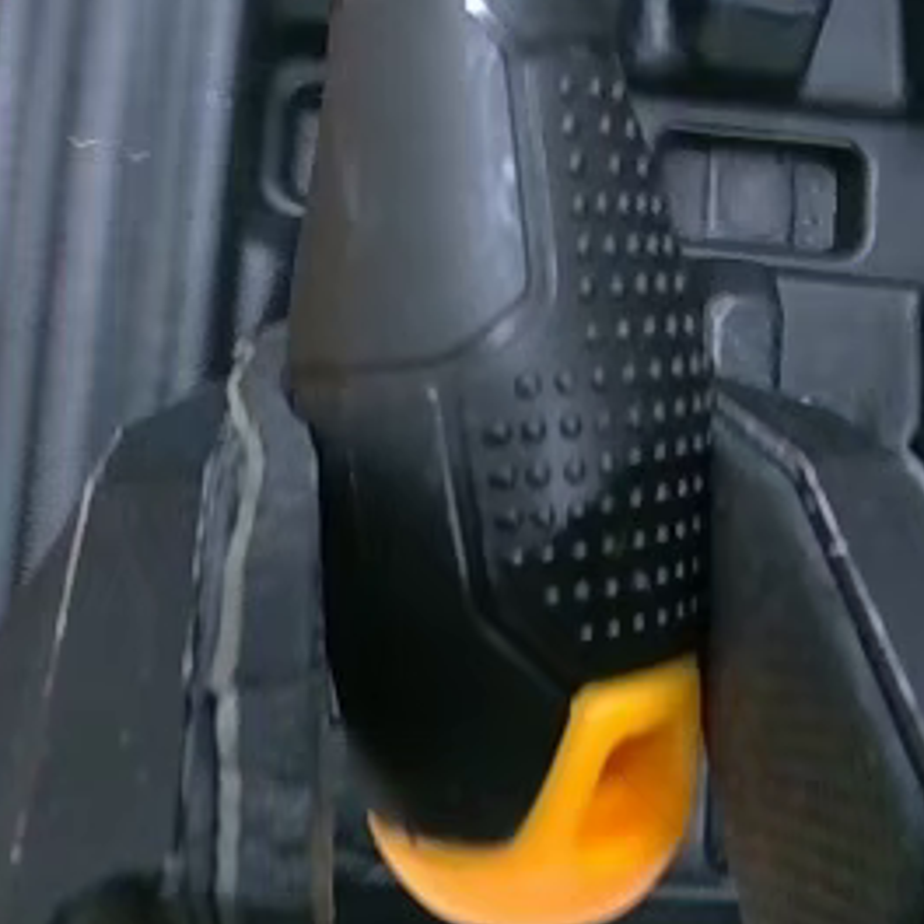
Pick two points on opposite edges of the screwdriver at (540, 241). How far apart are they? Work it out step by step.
True size ≈ 2.3 cm
Edges: (300, 245), (678, 239)
Size in the image = √((678 - 300)² + (245 - 239)²) = 378 px
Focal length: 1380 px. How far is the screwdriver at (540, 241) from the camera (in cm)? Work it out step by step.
Depth = focal length × true size / size in the image = 1380 × 2.3 / 378 = 8.4 cm
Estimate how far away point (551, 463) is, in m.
0.077
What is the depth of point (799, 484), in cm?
7.3
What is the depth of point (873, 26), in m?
0.157
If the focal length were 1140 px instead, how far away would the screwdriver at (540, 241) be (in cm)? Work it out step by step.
Depth = focal length × true size / size in the image = 1140 × 2.3 / 378 = 6.9 cm
